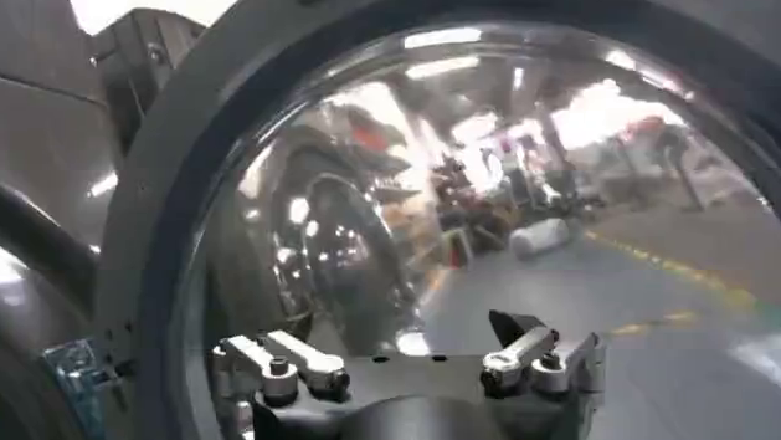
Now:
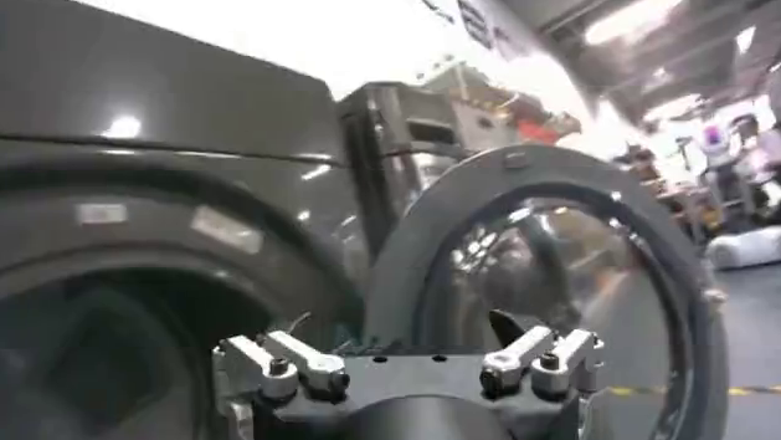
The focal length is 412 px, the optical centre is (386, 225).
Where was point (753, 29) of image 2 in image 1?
[522, 73]
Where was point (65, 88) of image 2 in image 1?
out of view
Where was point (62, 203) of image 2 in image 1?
out of view
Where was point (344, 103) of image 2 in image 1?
[103, 37]
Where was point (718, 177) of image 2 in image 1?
[511, 181]
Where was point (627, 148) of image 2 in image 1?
[444, 160]
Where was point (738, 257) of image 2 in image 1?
[531, 245]
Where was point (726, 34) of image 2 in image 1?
[506, 75]
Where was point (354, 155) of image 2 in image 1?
[126, 108]
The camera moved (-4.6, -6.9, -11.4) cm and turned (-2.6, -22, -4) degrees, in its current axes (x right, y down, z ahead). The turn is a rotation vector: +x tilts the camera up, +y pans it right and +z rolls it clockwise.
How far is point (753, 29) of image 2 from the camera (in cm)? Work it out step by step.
Match in image 1: (522, 73)
Lens distortion: small
Without the rotation = (522, 73) rotated by (2.6, 22, 4) degrees = (756, 28)
Parallax in x = 756 - 753 = 3 px, too small to triangulate
Depth by eye ≈ 674.4 cm
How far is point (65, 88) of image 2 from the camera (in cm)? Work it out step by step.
Match in image 1: out of view, so can't triangulate
Depth by eye ≈ 32.6 cm
